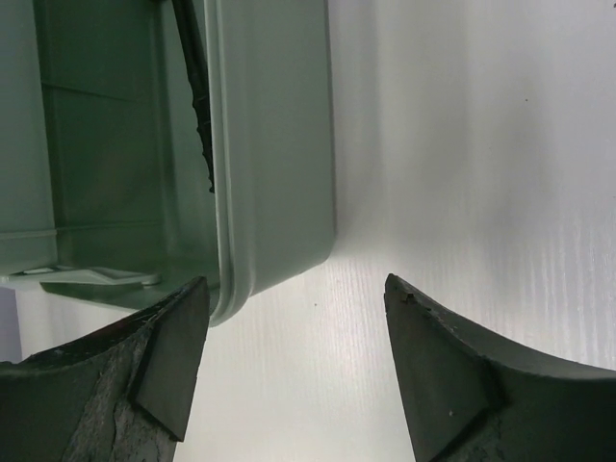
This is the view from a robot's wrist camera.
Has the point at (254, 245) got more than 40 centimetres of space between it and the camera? No
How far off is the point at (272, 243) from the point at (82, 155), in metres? About 0.192 metres
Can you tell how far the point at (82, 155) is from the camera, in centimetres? About 27.9 centimetres
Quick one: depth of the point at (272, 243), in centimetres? About 18.0 centimetres
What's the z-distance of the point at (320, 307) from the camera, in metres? About 0.265 metres
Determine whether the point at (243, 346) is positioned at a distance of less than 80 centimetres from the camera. Yes
